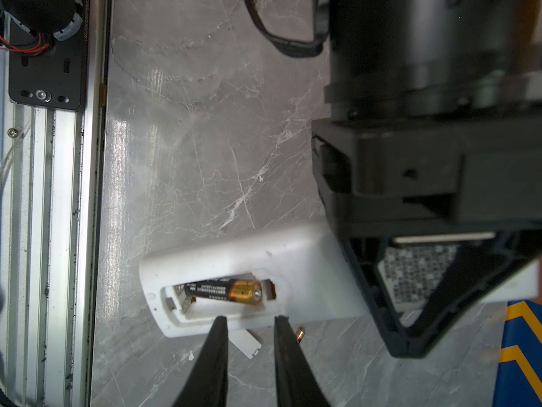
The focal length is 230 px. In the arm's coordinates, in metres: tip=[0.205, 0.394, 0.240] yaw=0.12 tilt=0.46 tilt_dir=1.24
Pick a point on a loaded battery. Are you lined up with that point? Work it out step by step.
Loaded battery: pixel (225, 291)
Where the gripper would land: (245, 306)
Gap right in the image ≈ -0.009 m
Gap up in the image ≈ 0.007 m
Image right, in the arm's axes = (cos(yaw), sin(yaw)) = (cos(0.12), sin(0.12)) = (0.993, 0.120)
Image up, in the arm's axes = (-sin(yaw), cos(yaw)) = (-0.120, 0.993)
Move = gap right × image right + gap up × image up = -0.009 × (0.993, 0.120) + 0.007 × (-0.120, 0.993) = (-0.010, 0.006) m
New position = tip + move = (0.205, 0.394) + (-0.010, 0.006) = (0.195, 0.400) m
Length of the move = √((-0.010)² + 0.006²) = 0.012 m
Lined up (within 0.02 m)? 0.012 < 0.02, so yes
